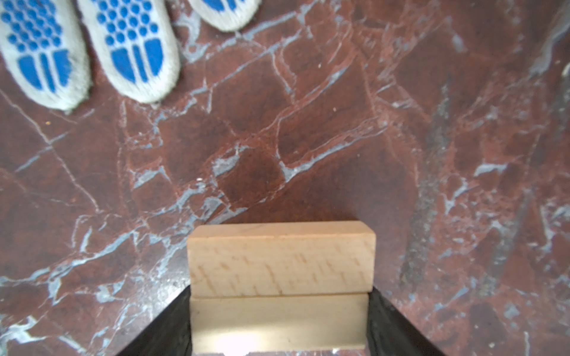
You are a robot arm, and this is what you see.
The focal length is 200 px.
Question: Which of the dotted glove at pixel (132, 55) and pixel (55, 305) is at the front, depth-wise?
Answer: dotted glove at pixel (132, 55)

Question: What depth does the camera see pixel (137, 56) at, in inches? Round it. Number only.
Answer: 3

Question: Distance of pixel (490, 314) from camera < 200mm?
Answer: yes

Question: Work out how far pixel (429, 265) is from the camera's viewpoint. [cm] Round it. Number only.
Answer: 10

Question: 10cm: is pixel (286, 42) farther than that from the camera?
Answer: no

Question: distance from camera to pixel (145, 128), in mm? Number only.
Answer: 85

